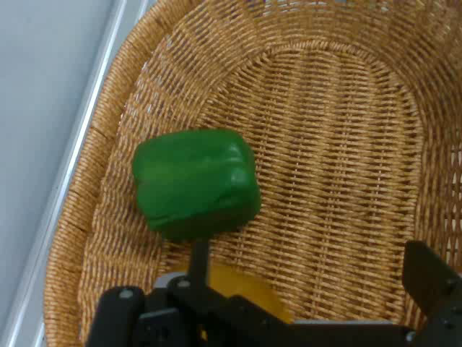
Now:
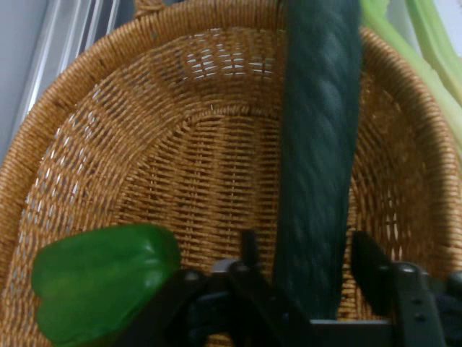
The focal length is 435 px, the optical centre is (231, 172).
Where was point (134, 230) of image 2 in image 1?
[223, 134]
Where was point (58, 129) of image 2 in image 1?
[156, 47]
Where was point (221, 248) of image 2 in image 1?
[291, 165]
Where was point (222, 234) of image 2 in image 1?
[293, 154]
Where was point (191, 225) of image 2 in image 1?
[265, 144]
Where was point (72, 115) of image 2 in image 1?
[168, 35]
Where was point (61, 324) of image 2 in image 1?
[157, 203]
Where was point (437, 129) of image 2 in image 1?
out of view
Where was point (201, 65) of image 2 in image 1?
[286, 0]
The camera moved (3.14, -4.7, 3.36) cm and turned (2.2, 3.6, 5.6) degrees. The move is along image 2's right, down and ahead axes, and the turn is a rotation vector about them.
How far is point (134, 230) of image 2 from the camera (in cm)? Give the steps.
In image 1: (223, 134)
Lens distortion: small
With the camera's turn undone = (223, 134) rotated by (-2.2, -3.6, -5.6) degrees = (193, 153)
Parallax in y = 153 - 230 = -77 px
Pixels from centre = 153 - 172 = -19 px
Depth = (focal length * move down - pixels from centre * move ahead) / parallax = (435 * (-4.7) - (-19) * 3.36) / (-77) = (-2044.5 - (-63.84)) / (-77) = -1980.66 / (-77) = 25.7 cm
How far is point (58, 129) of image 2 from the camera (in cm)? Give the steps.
In image 1: (156, 47)
Lens distortion: small
With the camera's turn undone = (156, 47) rotated by (-2.2, -3.6, -5.6) degrees = (117, 73)
Parallax in x = 117 - 58 = 59 px
Pixels from centre = 117 - 231 = -114 px
Depth = (focal length * move right - pixels from centre * move ahead) / parallax = (435 * 3.14 - (-114) * 3.36) / 59 = (1365.9 - (-383.04)) / 59 = 1748.94 / 59 = 29.6 cm
